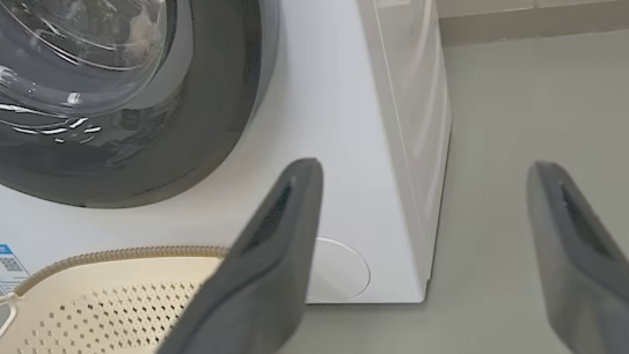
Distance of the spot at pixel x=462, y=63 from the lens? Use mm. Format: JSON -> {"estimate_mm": 1125}
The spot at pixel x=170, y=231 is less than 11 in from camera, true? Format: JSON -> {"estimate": false}
